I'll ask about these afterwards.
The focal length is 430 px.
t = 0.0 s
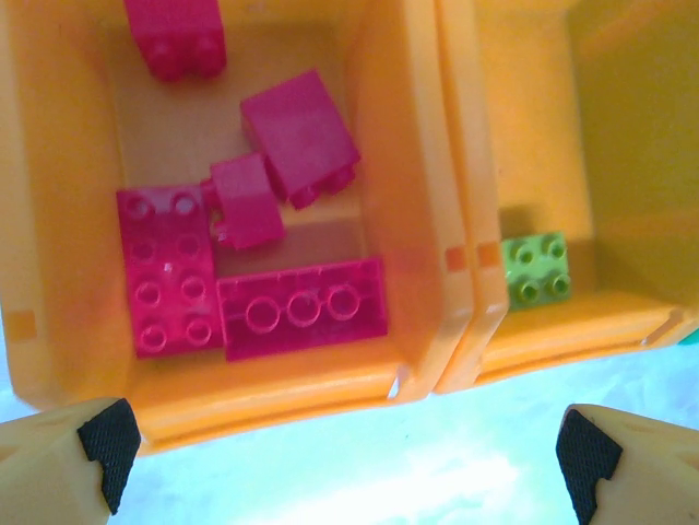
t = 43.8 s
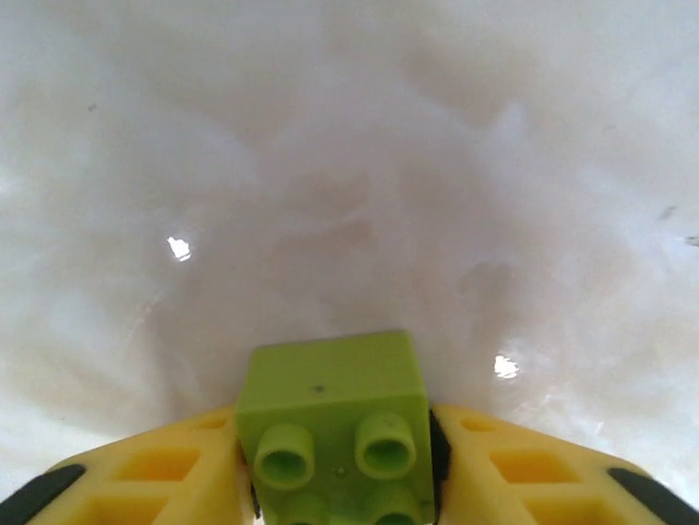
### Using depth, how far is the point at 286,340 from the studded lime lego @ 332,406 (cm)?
The 3D distance between the point at 286,340 and the studded lime lego @ 332,406 comes to 2.0 centimetres.

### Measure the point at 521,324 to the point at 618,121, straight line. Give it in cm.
The point at 618,121 lies at a distance from the point at 521,324 of about 4.0 centimetres.

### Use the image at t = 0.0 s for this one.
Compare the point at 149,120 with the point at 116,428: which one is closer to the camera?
Between the point at 149,120 and the point at 116,428, the one closer to the camera is the point at 116,428.

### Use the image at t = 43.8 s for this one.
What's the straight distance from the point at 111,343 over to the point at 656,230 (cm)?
The distance of the point at 111,343 from the point at 656,230 is about 10.7 centimetres.

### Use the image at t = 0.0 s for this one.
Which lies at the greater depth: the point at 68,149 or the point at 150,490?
In terms of distance to the camera, between the point at 68,149 and the point at 150,490 the larger belongs to the point at 150,490.

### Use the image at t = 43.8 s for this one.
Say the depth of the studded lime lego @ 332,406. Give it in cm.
The distance from the camera to the studded lime lego @ 332,406 is 7.1 centimetres.

